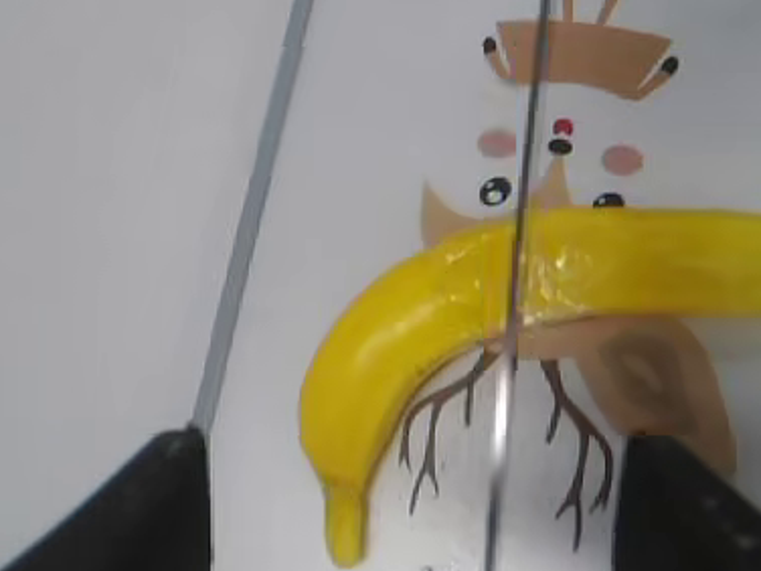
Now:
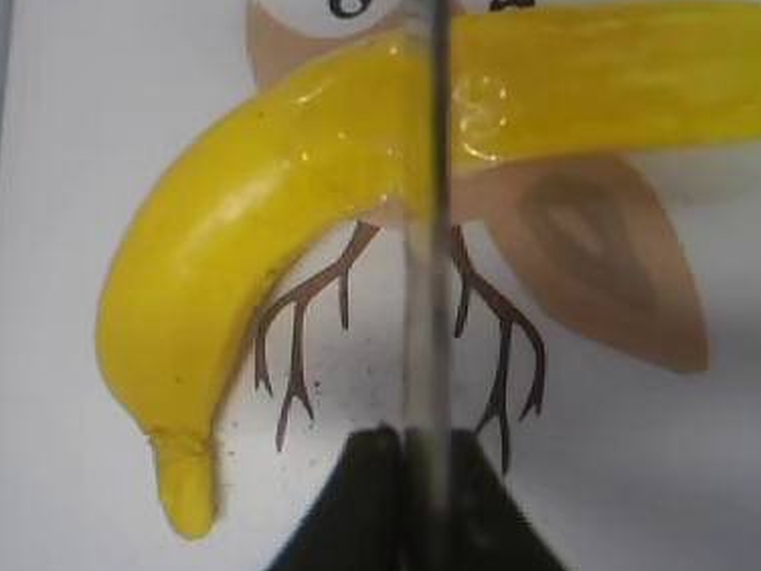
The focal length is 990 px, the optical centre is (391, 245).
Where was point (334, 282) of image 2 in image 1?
[462, 392]
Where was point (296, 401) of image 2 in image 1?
[426, 477]
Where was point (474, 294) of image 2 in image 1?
[563, 412]
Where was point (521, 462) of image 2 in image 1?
[588, 543]
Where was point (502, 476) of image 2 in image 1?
[573, 553]
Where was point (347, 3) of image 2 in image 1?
[492, 195]
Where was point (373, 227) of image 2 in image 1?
[494, 354]
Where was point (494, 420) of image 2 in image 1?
[571, 509]
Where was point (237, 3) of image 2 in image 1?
[416, 186]
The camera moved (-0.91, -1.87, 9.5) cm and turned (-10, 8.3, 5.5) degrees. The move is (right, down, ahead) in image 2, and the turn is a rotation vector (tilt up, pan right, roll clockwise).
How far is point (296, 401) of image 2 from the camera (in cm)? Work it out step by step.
Same point in image 1: (426, 477)
Lens distortion: small
Without the rotation = (426, 477) rotated by (10, -8.3, -5.5) degrees = (296, 303)
Disparity in y = 303 - 401 = -98 px
Pixels from centre = 303 - 245 = 58 px
Depth = (focal length * move down - pixels from centre * move ahead) / disparity = (990 * (-1.87) - 58 * 9.5) / (-98) = (-1851.3 - 551) / (-98) = -2402.3 / (-98) = 24.5 cm
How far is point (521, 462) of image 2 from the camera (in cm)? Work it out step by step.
Same point in image 1: (588, 543)
Lens distortion: small
Without the rotation = (588, 543) rotated by (10, -8.3, -5.5) degrees = (456, 346)
Disparity in y = 346 - 462 = -116 px
Pixels from centre = 346 - 245 = 101 px
Depth = (focal length * move down - pixels from centre * move ahead) / disparity = (990 * (-1.87) - 101 * 9.5) / (-116) = (-1851.3 - 959.5) / (-116) = -2810.8 / (-116) = 24.2 cm
